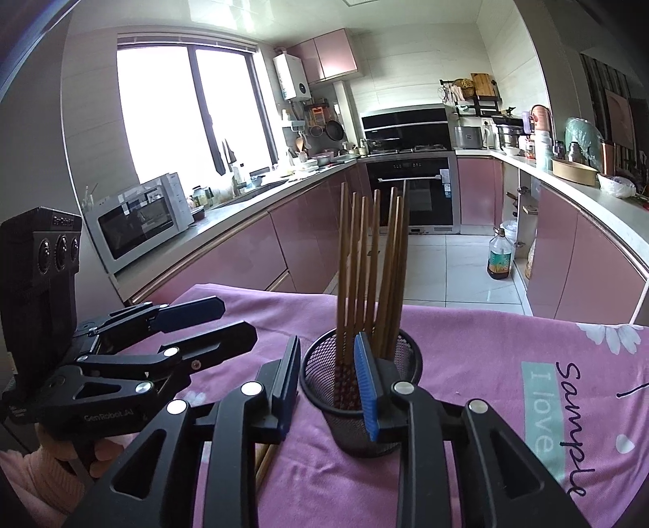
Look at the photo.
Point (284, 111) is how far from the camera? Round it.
1.9 metres
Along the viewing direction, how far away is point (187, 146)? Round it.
1.3 metres
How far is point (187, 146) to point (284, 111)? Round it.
1.1 metres
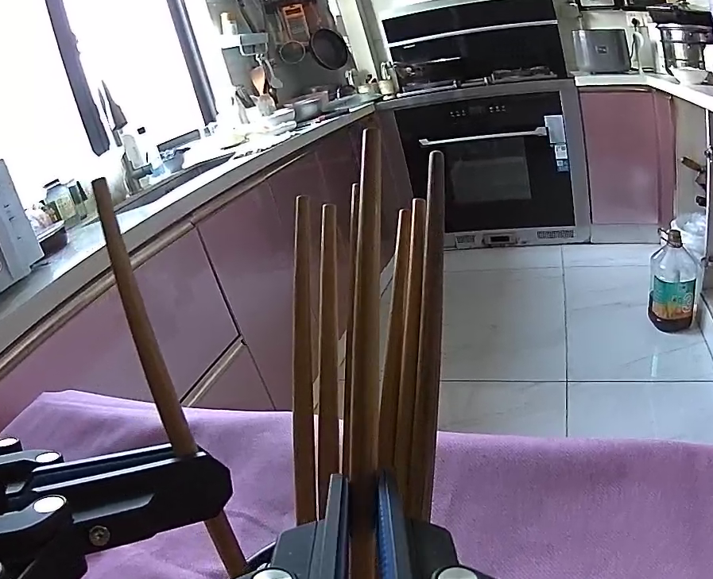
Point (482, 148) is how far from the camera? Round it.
2.1 metres
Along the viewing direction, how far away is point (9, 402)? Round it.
0.6 metres
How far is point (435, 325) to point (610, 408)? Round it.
1.3 metres
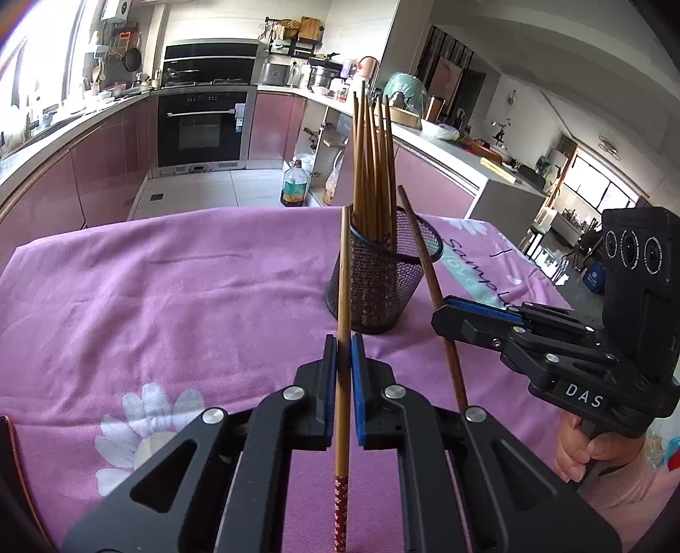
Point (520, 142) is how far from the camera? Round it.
3.8 metres
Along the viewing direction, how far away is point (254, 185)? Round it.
1.9 metres
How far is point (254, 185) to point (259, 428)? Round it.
2.1 metres
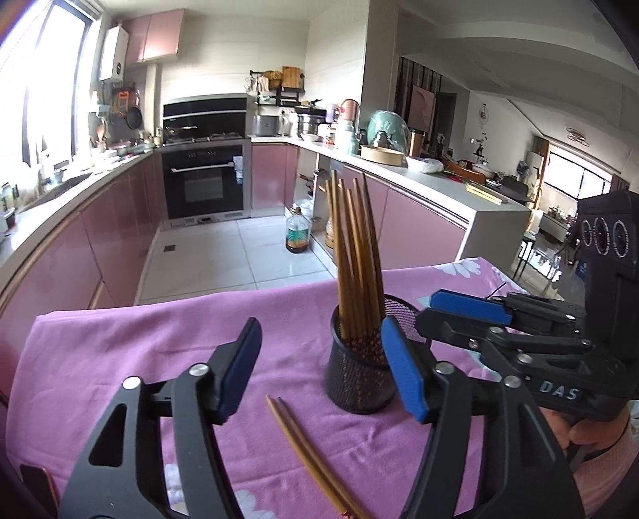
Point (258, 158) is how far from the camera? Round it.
2.1 metres
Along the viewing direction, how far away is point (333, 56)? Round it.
1.6 metres
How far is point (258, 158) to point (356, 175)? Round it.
1.2 metres
